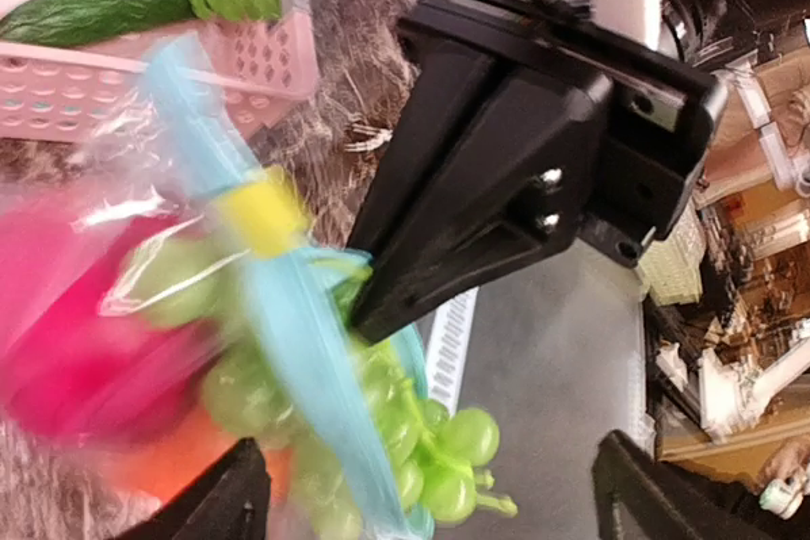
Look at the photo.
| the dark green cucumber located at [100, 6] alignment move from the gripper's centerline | Left by 17.9 cm, then up by 11.4 cm |
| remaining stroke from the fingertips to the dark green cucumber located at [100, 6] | 16.0 cm |
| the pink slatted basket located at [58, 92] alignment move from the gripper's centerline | Left by 15.9 cm, then up by 7.4 cm |
